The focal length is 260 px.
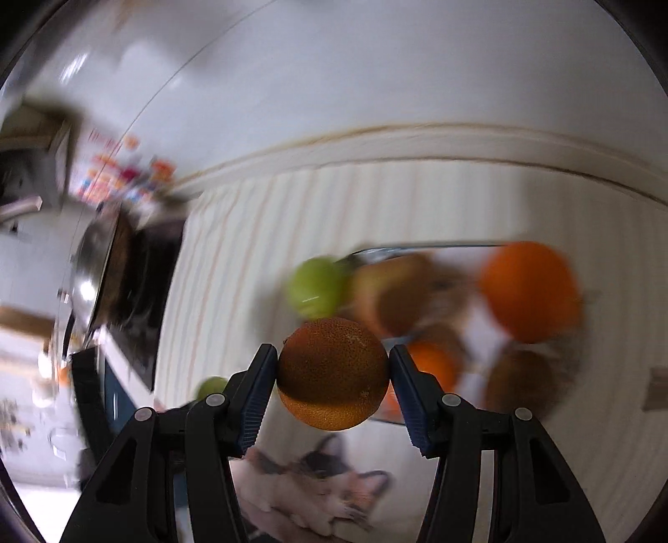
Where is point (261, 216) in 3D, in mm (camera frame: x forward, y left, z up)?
(373, 108, 103)

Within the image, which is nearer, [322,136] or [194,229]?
[322,136]

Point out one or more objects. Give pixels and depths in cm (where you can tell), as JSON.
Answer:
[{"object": "orange", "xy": [333, 372], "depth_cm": 9.8}, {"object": "green fruit", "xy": [320, 286], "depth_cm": 20.6}, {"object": "metal pan", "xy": [94, 267]}]

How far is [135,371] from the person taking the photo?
1.628 feet

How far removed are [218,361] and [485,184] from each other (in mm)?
422

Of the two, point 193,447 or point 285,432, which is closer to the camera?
point 193,447

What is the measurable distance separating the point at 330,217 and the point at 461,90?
215mm

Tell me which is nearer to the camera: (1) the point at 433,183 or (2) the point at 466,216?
(2) the point at 466,216

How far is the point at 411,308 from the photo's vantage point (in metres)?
0.189

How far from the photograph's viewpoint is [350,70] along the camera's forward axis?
0.592 ft

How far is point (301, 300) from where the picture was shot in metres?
0.214

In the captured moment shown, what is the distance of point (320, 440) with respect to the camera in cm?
25.1

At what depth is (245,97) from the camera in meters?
0.231

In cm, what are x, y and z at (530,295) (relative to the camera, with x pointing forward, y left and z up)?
(13.0, -12.7, -0.7)

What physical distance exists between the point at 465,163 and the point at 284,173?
0.264 metres

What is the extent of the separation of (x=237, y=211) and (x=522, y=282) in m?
0.414

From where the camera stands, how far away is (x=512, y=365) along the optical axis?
14.0 cm

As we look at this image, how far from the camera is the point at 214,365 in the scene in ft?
1.156
